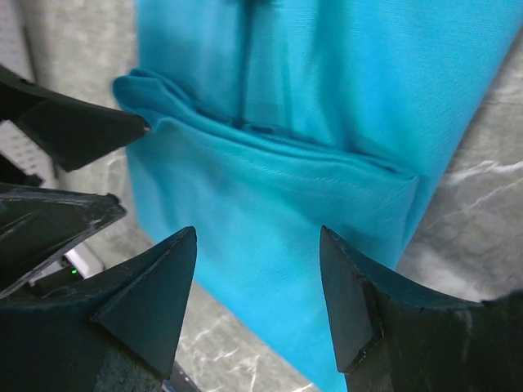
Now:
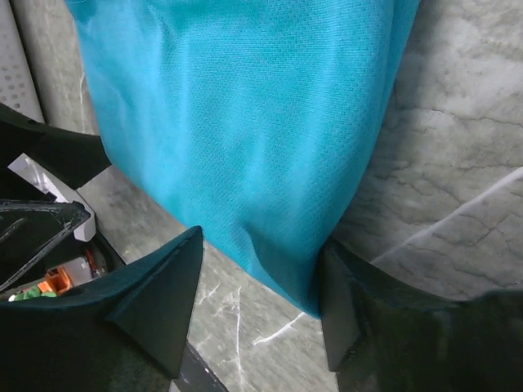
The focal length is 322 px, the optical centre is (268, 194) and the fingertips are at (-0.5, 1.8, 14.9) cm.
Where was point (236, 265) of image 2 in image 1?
[257, 339]
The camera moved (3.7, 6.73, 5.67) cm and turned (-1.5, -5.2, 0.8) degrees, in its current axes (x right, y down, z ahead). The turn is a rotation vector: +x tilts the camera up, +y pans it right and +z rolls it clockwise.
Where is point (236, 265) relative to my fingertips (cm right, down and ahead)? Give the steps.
Match in image 1: (257, 339)
Lens distortion: small
Without the rotation = (257, 339) rotated by (1.5, 5.2, -0.8) degrees = (288, 329)
Disparity in y = 329 − 265 = 64 px
Pixels from centre = 329 − 194 = 135 px
Depth = (focal length × move down − pixels from centre × move ahead) ÷ disparity = (322 × 6.73 − 135 × 5.67) ÷ 64 = (2167.06 − 765.45) ÷ 64 = 1401.61 ÷ 64 = 21.9 cm
Right of the camera = (x − centre x) × depth ÷ focal length = (236 − 268) × 21.9 ÷ 322 = -2.2 cm
Down from the camera = (y − centre y) × depth ÷ focal length = (265 − 194) × 21.9 ÷ 322 = 4.8 cm
From the fingertips = (right, down, depth) − fingertips = (-2.2, 4.8, 21.9) − (-0.5, 1.8, 14.9) = (-1.7, 3.0, 7.0) cm
Would closing now pinch that exact spot? no
